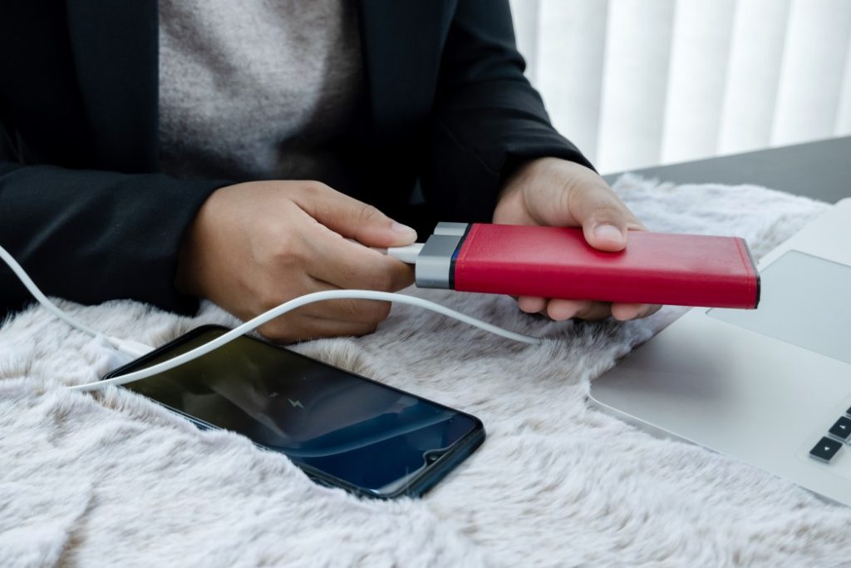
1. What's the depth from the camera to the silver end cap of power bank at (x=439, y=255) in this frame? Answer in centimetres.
It's about 47.8 centimetres away.
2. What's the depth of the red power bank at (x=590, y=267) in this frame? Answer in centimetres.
It's about 45.9 centimetres away.
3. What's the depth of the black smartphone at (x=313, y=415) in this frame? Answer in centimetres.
It's about 44.2 centimetres away.
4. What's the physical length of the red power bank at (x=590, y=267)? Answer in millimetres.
It comes to about 140 millimetres.
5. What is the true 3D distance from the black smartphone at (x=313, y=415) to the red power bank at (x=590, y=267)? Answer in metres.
Approximately 0.126 metres.
